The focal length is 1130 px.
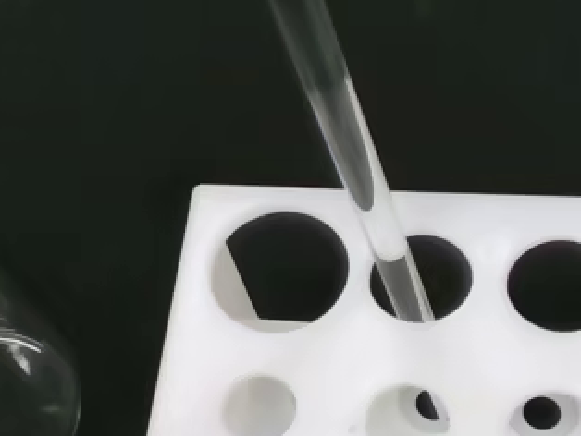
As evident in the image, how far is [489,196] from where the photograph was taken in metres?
0.24

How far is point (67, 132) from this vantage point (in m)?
0.38

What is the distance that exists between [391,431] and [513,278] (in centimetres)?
10.8

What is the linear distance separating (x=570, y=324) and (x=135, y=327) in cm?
12.5

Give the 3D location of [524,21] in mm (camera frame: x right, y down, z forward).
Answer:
(73, -61, 368)

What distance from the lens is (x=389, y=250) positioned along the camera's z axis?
0.23 metres

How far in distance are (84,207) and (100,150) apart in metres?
0.02

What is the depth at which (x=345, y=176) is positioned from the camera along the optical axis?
21.6cm

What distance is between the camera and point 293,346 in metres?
0.23

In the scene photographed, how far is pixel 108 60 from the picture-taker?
390mm

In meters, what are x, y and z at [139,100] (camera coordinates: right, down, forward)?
(-0.050, -0.039, 0.379)

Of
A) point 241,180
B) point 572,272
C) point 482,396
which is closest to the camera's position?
point 482,396

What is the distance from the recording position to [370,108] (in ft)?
1.19

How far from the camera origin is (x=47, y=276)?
0.35m

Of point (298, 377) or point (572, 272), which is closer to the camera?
point (298, 377)

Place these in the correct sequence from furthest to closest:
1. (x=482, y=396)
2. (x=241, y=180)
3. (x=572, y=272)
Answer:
1. (x=241, y=180)
2. (x=572, y=272)
3. (x=482, y=396)

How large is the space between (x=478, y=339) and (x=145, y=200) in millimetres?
162

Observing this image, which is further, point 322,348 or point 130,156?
point 130,156

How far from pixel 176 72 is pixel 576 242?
0.19 meters

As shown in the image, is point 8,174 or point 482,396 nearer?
point 482,396

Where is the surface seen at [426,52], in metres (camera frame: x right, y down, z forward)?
(0.043, -0.052, 0.369)

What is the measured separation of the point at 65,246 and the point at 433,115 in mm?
123

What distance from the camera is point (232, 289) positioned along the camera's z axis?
270 mm
